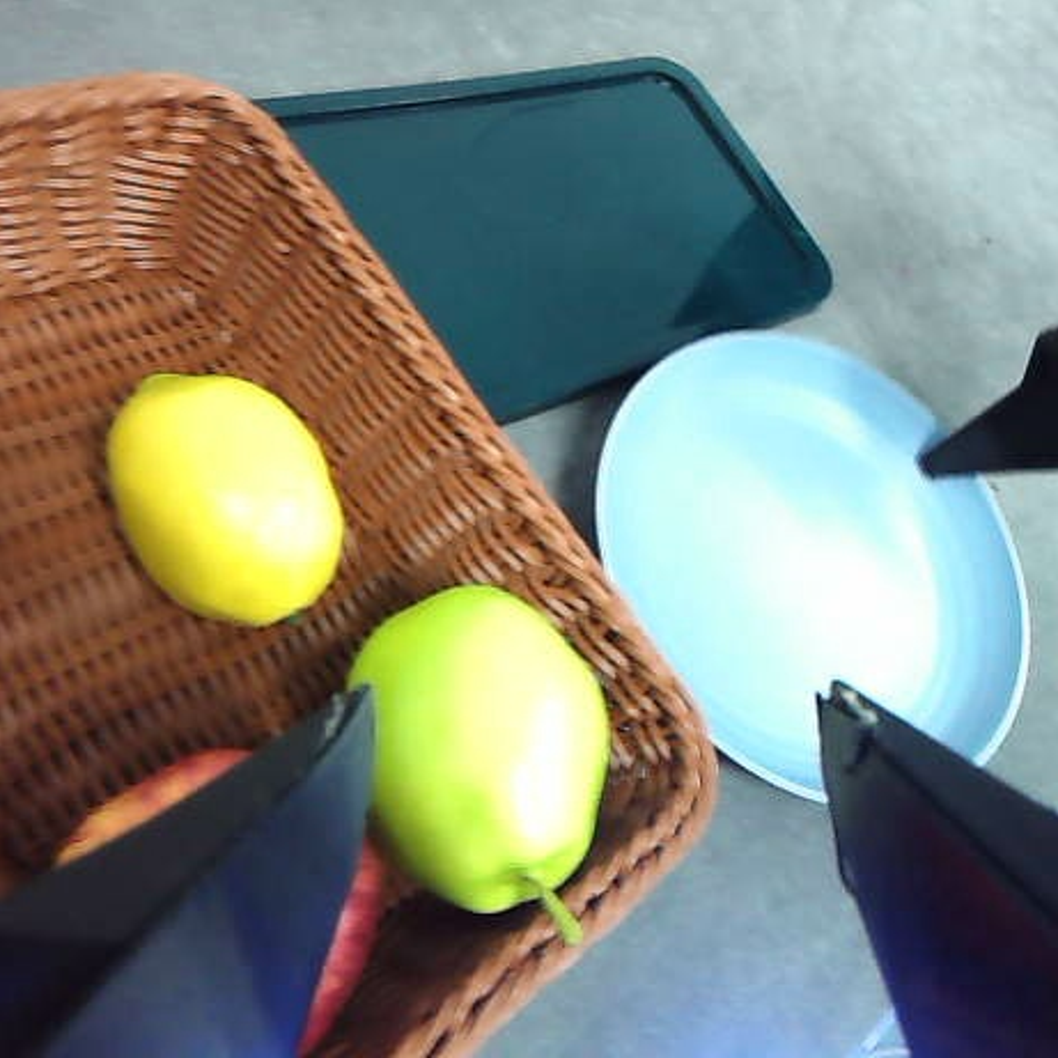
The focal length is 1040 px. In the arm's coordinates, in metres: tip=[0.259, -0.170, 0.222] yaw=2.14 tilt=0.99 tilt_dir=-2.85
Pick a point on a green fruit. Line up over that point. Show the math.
Green fruit: at (485, 742)
Spot straight below the gripper: (305, 1008)
Offset right in the picture ~ 0.023 m
Offset up in the picture ~ 0.051 m
Picture right, in the arm's axes = (cos(yaw), sin(yaw)) = (cos(2.14), sin(2.14)) = (-0.539, 0.842)
Picture up, in the arm's axes = (-sin(yaw), cos(yaw)) = (-0.842, -0.539)
Move = offset right * picture right + offset up * picture up = 0.023 * (-0.539, 0.842) + 0.051 * (-0.842, -0.539) = (-0.055, -0.008) m
New position = tip + move = (0.259, -0.170) + (-0.055, -0.008) = (0.204, -0.178) m
Distance to move = sqrt((-0.055)**2 + (-0.008)**2) = 0.056 m
Lined up before moving (within 0.02 m)? 0.056 >= 0.02, so no
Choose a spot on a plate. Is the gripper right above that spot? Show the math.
Plate: at (767, 531)
Spot straight below the gripper: (305, 1008)
Offset right in the picture ~ 0.166 m
Offset up in the picture ~ 0.193 m
Picture right, in the arm's axes = (cos(yaw), sin(yaw)) = (cos(2.14), sin(2.14)) = (-0.539, 0.842)
Picture up, in the arm's axes = (-sin(yaw), cos(yaw)) = (-0.842, -0.539)
Move = offset right * picture right + offset up * picture up = 0.166 * (-0.539, 0.842) + 0.193 * (-0.842, -0.539) = (-0.252, 0.036) m
New position = tip + move = (0.259, -0.170) + (-0.252, 0.036) = (0.007, -0.134) m
Distance to move = sqrt((-0.252)**2 + 0.036**2) = 0.255 m
Lined up (within 0.02 m)? 0.255 >= 0.02, so no
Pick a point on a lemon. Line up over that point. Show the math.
Lemon: at (226, 499)
Spot straight below the gripper: (305, 1008)
Offset right in the picture ~ -0.050 m
Offset up in the picture ~ 0.114 m
Picture right, in the arm's axes = (cos(yaw), sin(yaw)) = (cos(2.14), sin(2.14)) = (-0.539, 0.842)
Picture up, in the arm's axes = (-sin(yaw), cos(yaw)) = (-0.842, -0.539)
Move = offset right * picture right + offset up * picture up = -0.050 * (-0.539, 0.842) + 0.114 * (-0.842, -0.539) = (-0.069, -0.104) m
New position = tip + move = (0.259, -0.170) + (-0.069, -0.104) = (0.190, -0.274) m
Distance to move = sqrt((-0.069)**2 + (-0.104)**2) = 0.125 m
Lined up before moving (within 0.02 m)? 0.125 >= 0.02, so no
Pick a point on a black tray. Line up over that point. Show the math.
Black tray: at (538, 209)
Spot straight below the gripper: (305, 1008)
Offset right in the picture ~ 0.051 m
Offset up in the picture ~ 0.327 m
Picture right, in the arm's axes = (cos(yaw), sin(yaw)) = (cos(2.14), sin(2.14)) = (-0.539, 0.842)
Picture up, in the arm's axes = (-sin(yaw), cos(yaw)) = (-0.842, -0.539)
Move = offset right * picture right + offset up * picture up = 0.051 * (-0.539, 0.842) + 0.327 * (-0.842, -0.539) = (-0.303, -0.133) m
New position = tip + move = (0.259, -0.170) + (-0.303, -0.133) = (-0.044, -0.303) m
Distance to move = sqrt((-0.303)**2 + (-0.133)**2) = 0.331 m
Lined up before moving (within 0.02 m)? 0.331 >= 0.02, so no
